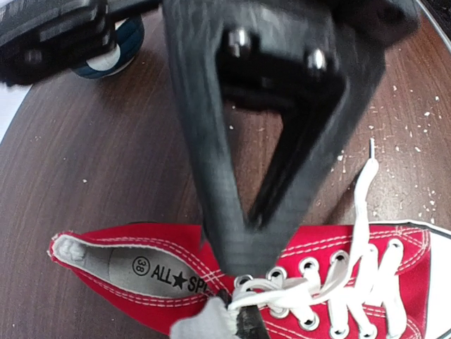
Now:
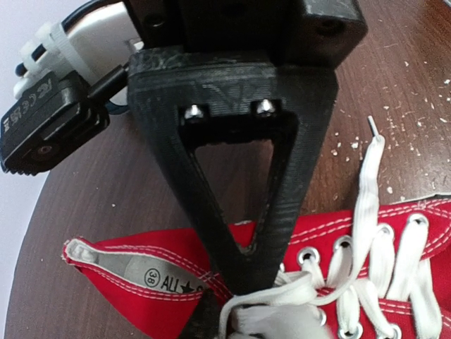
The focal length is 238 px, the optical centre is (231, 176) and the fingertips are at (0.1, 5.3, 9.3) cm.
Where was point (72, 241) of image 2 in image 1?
[61, 236]
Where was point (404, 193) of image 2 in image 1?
[377, 209]
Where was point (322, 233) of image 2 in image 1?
[322, 246]
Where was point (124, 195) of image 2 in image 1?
[97, 171]
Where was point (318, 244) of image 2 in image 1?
[319, 255]
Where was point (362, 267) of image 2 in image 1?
[350, 277]
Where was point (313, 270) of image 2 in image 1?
[311, 279]
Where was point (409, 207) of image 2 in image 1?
[389, 232]
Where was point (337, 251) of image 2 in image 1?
[333, 263]
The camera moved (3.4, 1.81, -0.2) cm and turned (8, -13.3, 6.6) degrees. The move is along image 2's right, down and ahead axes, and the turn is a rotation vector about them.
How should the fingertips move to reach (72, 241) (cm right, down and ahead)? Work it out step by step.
In image 1: (61, 236)
Lens distortion: noticeable, but triangulation still works here
With the camera's turn undone = (61, 236) rotated by (-8, 13.3, -6.6) degrees = (137, 278)
Parallax in x = 137 - 72 = 65 px
Pixels from centre = 137 - 231 = -94 px
Depth = (focal length * move right - pixels from centre * move ahead) / parallax = (238 * 3.4 - (-94) * (-0.2)) / 65 = (809.2 - 18.8) / 65 = 790.4 / 65 = 12.2 cm
Right of the camera ~ -10.0 cm
Down from the camera ~ 4.0 cm
From the fingertips = (right, down, depth) - fingertips = (-10.0, 4.0, 12.2) - (0.1, 5.3, 9.3) = (-10.1, -1.3, 2.9) cm
Between the fingers? no
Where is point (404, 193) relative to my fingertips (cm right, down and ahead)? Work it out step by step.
In image 1: (377, 209)
Lens distortion: noticeable, but triangulation still works here
With the camera's turn undone = (377, 209) rotated by (-8, 13.3, -6.6) degrees = (480, 229)
Parallax in x = 480 - 404 = 76 px
Pixels from centre = 480 - 231 = 249 px
Depth = (focal length * move right - pixels from centre * move ahead) / parallax = (238 * 3.4 - 249 * (-0.2)) / 76 = (809.2 - (-49.8)) / 76 = 859 / 76 = 11.3 cm
Right of the camera ~ 10.1 cm
Down from the camera ~ 1.0 cm
From the fingertips = (right, down, depth) - fingertips = (10.1, 1.0, 11.3) - (0.1, 5.3, 9.3) = (10.0, -4.3, 2.0) cm
Between the fingers? no
